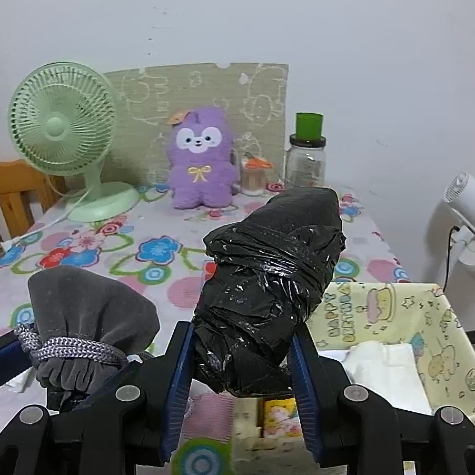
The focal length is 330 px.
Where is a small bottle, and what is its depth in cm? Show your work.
Position in the image: (306, 154)
Opposite edges: (288, 149), (324, 151)
Size in pixels = sqrt((324 - 288)**2 + (151 - 149)**2) = 36 px
Real size ~ 6.9 cm
Depth = focal length * real size / size in pixels = 330 * 6.9 / 36 = 63.2 cm
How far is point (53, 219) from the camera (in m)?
0.62
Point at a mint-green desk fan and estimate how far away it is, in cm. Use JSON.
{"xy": [63, 104], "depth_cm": 44.8}
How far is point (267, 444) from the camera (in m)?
0.17
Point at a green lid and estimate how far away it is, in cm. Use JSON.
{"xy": [309, 123], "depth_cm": 56.4}
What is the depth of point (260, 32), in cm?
58.0
